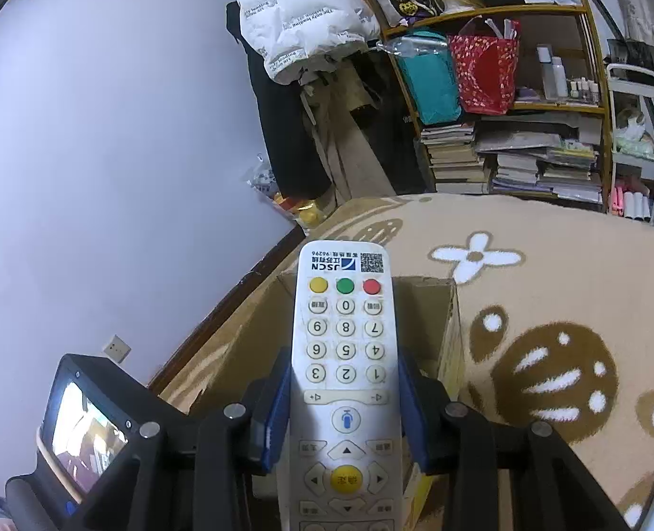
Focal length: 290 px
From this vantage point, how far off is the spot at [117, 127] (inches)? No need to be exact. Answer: 30 inches
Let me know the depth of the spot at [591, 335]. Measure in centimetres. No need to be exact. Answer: 17 centimetres
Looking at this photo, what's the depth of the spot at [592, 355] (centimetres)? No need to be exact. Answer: 16 centimetres
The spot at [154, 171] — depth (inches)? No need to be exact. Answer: 35 inches
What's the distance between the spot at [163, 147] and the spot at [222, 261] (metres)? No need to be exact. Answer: 0.52 metres
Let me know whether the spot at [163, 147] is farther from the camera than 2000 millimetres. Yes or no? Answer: no
